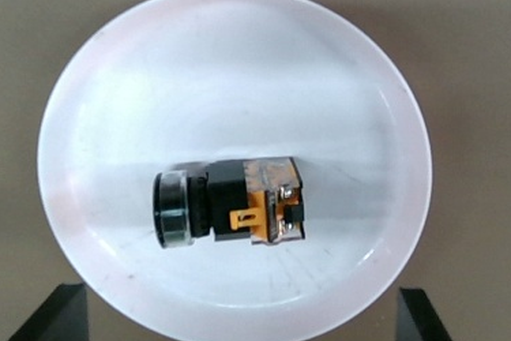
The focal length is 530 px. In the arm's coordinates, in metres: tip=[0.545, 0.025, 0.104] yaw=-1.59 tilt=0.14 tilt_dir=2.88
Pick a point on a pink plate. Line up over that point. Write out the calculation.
Pink plate: pixel (235, 100)
Spot straight below the gripper: (260, 203)
Gap right in the image ≈ -0.014 m
Gap up in the image ≈ 0.039 m
Image right, in the arm's axes = (cos(yaw), sin(yaw)) = (cos(-1.59), sin(-1.59)) = (-0.019, -1.000)
Image up, in the arm's axes = (-sin(yaw), cos(yaw)) = (1.000, -0.019)
Move = gap right × image right + gap up × image up = -0.014 × (-0.019, -1.000) + 0.039 × (1.000, -0.019) = (0.039, 0.013) m
Target = tip + move = (0.545, 0.025) + (0.039, 0.013) = (0.584, 0.038) m
Length of the move = √(0.039² + 0.013²) = 0.041 m
Lined up already (within 0.02 m)? 0.041 ≥ 0.02, so no
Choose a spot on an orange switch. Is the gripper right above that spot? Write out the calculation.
Orange switch: pixel (230, 203)
Spot straight below the gripper: (260, 203)
Gap right in the image ≈ -0.014 m
Gap up in the image ≈ 0.000 m
Image right, in the arm's axes = (cos(yaw), sin(yaw)) = (cos(-1.59), sin(-1.59)) = (-0.019, -1.000)
Image up, in the arm's axes = (-sin(yaw), cos(yaw)) = (1.000, -0.019)
Move = gap right × image right + gap up × image up = -0.014 × (-0.019, -1.000) + 0.000 × (1.000, -0.019) = (0.000, 0.014) m
Target = tip + move = (0.545, 0.025) + (0.000, 0.014) = (0.545, 0.039) m
Length of the move = √(0.000² + 0.014²) = 0.014 m
Lined up (within 0.02 m)? 0.014 < 0.02, so yes
